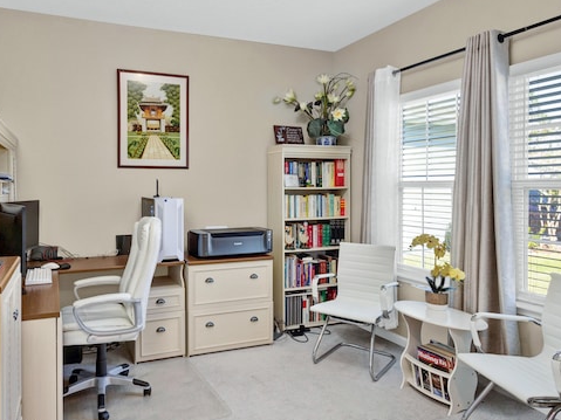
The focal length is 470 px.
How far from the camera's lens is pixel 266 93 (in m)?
4.49

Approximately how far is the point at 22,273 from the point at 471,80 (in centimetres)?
298

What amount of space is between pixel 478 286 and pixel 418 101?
1559 mm

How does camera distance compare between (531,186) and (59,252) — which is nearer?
(531,186)

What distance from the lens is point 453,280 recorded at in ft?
10.2

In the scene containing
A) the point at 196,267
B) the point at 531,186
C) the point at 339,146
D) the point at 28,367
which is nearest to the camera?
the point at 28,367

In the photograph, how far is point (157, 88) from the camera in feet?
13.3

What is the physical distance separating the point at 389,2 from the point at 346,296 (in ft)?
7.60

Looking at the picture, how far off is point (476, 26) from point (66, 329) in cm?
326

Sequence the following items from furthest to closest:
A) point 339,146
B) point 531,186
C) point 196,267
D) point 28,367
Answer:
point 339,146 → point 196,267 → point 531,186 → point 28,367

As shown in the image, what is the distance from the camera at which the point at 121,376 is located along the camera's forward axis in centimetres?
309

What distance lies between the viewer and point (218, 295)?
12.5 feet

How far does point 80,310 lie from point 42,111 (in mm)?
1708

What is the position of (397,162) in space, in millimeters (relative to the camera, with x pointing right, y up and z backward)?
(978, 402, -3886)

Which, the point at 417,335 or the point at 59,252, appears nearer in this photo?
the point at 417,335

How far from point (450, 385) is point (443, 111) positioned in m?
1.94

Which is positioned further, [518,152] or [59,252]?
[59,252]

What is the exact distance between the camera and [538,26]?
2.68 meters

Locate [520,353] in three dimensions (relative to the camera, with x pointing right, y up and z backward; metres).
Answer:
(1.46, -0.87, -2.84)

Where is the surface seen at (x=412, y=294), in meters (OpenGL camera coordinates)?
(1.07, -0.68, -3.79)

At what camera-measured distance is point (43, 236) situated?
12.3ft

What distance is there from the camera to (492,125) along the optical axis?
9.42ft

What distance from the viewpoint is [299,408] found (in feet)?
9.31
